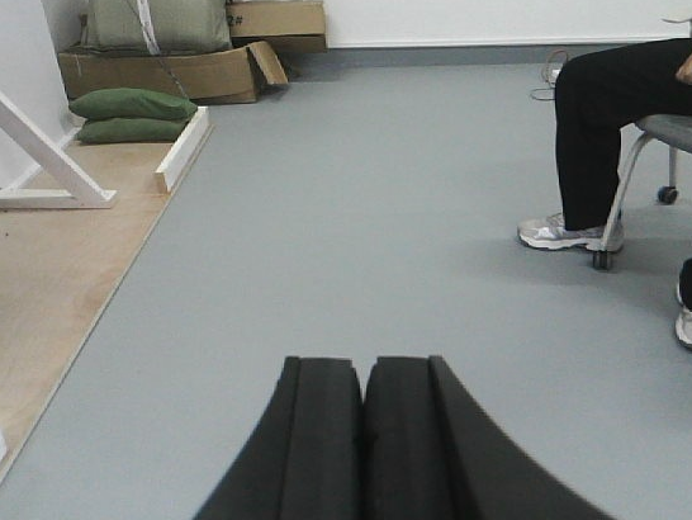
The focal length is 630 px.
Input: When you look at this photo, can you tell me which of the two, point (397,71) or point (69,388), is positioned farther away from the camera that took it?
Output: Point (397,71) is more distant.
Input: Please determine how far apart point (397,71) and point (249,411) are.
Output: Somewhere around 2.42 metres.
Input: Need to know if point (91,477) is further from the camera than point (383,338). (yes/no)
Output: no
Input: Camera-to-point (96,391) range?
Output: It's 1.40 metres away.
